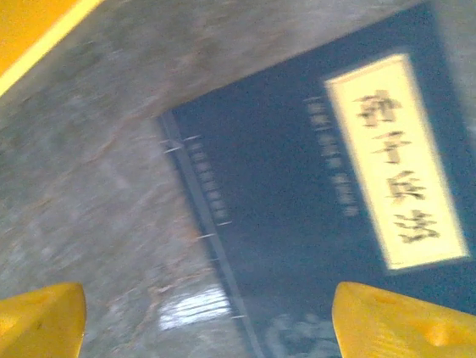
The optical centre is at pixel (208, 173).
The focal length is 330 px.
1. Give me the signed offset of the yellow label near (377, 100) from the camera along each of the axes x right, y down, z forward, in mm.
(72, -31, 141)
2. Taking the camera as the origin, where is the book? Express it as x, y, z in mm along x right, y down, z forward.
(54, -3, 152)
